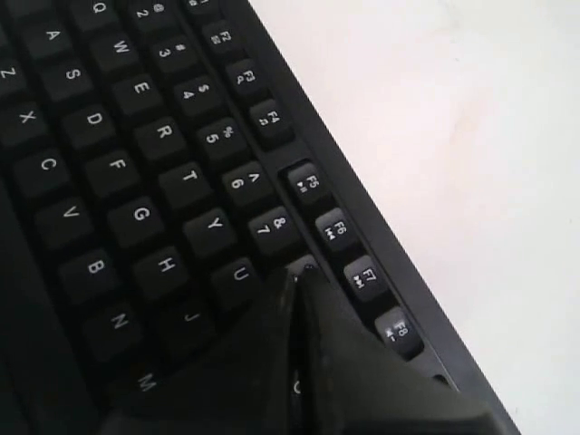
The scene depth at the surface at column 284, row 113 is 165 mm.
Of the surface at column 545, row 391 and the surface at column 30, row 213, nearest the camera position is the surface at column 30, row 213.
From the surface at column 382, row 158 to the surface at column 284, row 113 it is 54 mm.
Seen from the camera, the surface at column 244, row 381 lies at a depth of 63 mm.
